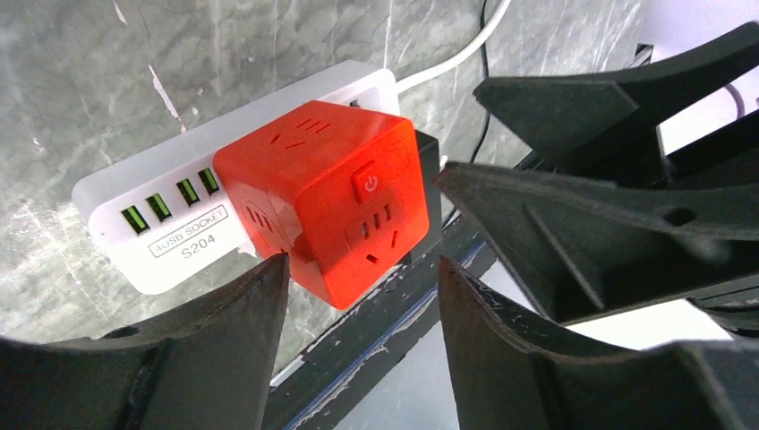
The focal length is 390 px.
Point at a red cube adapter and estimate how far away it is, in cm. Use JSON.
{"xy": [319, 175], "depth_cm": 12.6}
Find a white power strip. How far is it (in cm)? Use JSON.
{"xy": [154, 206], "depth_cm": 15.2}
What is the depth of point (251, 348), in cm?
10.6
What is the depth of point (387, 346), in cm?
36.9
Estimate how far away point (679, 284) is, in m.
0.127
